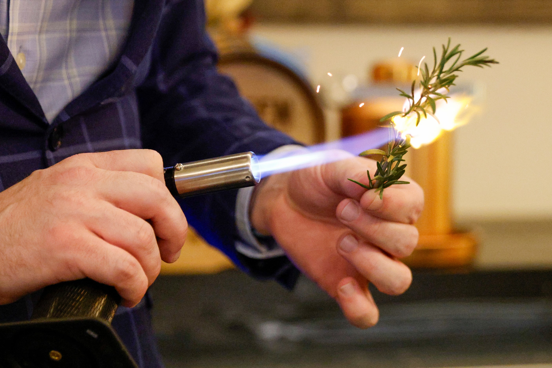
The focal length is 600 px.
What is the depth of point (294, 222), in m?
0.59
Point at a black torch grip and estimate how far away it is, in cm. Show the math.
Location: (78, 300)
Endpoints: (37, 304), (120, 298)
Apparent span = √((120 - 37)² + (304 - 298)²) = 83 px
True span ≈ 5.4 cm
Depth = focal length · true span / apparent span = 600 · 5.4 / 83 = 39.0 cm
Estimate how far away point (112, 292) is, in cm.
41.0
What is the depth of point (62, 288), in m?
0.39
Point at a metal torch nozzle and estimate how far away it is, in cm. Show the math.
Location: (213, 174)
Endpoints: (165, 182), (256, 168)
Apparent span = √((256 - 165)² + (182 - 168)²) = 92 px
True span ≈ 6.5 cm
Depth = focal length · true span / apparent span = 600 · 6.5 / 92 = 42.4 cm
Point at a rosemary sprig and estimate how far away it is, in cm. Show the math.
Location: (420, 108)
Endpoints: (368, 188), (461, 49)
Apparent span = √((461 - 368)² + (188 - 49)²) = 167 px
True span ≈ 12.1 cm
Depth = focal length · true span / apparent span = 600 · 12.1 / 167 = 43.5 cm
